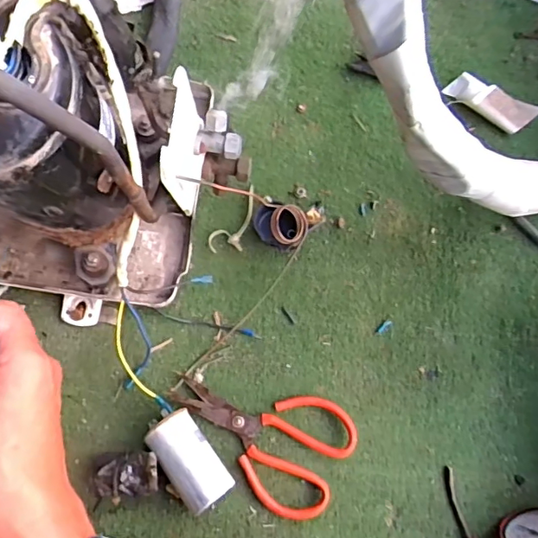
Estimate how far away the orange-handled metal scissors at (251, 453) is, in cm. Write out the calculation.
Edge pixels: (180, 377), (348, 457)
True size parallel to the image plane ≈ 19.1 cm
Size in pixels = √((348 − 180)² + (457 − 377)²) = 186 px
Focal length ≈ 510 px
Depth = focal length × true size / size in pixels = 510 × 19.1 / 186 = 52.4 cm
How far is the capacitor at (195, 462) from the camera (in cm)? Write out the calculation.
Edge pixels: (160, 420), (216, 502)
True size parallel to the image plane ≈ 9.8 cm
Size in pixels = √((216 − 160)² + (502 − 420)²) = 99 px
Depth = focal length × true size / size in pixels = 510 × 9.8 / 99 = 50.5 cm
